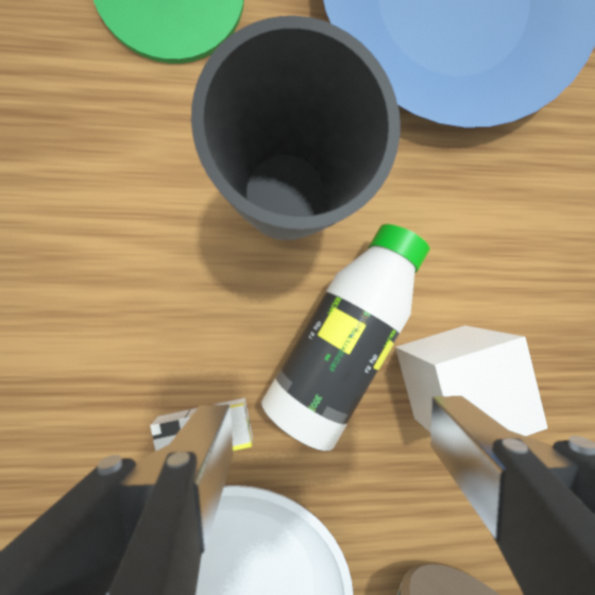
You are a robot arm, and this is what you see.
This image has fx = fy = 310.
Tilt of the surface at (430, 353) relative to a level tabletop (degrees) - 90 deg
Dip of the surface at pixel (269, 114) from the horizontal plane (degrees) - 84 deg
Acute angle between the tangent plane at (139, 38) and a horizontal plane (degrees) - 0 deg
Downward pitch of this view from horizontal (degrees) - 85 deg
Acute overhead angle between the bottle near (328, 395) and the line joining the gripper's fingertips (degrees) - 57 deg
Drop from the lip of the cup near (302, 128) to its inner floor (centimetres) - 7.9cm
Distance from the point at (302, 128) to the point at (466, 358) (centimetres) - 14.0cm
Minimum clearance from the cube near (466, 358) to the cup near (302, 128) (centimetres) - 8.3cm
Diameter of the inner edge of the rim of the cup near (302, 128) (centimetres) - 6.3cm
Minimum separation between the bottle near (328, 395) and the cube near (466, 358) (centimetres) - 1.4cm
